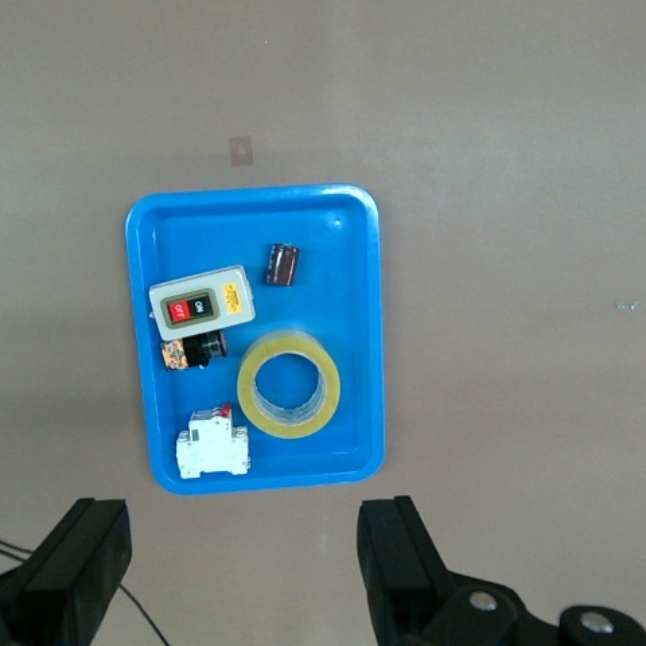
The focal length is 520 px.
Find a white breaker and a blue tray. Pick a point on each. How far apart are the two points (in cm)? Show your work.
White breaker: pixel (214, 444), depth ≈ 57.5 cm
Blue tray: pixel (182, 234), depth ≈ 56.6 cm
Gap across the image ≈ 23.2 cm
Depth gap = 57.5 - 56.6 = 0.9 cm
Distance = √(gap across the image² + depth gap²) = √(23.2² + 0.9²) = 23.2 cm
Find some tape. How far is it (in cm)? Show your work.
Location: (304, 420)
Edges: (288, 330), (288, 438)
Size in pixels = 438 - 330 = 108 px
Real size ≈ 11.7 cm
Distance from the camera = focal length · real size / size in pixels = 520 · 11.7 / 108 = 56.3 cm
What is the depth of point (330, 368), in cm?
55.2
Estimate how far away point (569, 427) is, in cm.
63.1
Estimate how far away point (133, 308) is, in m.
0.550
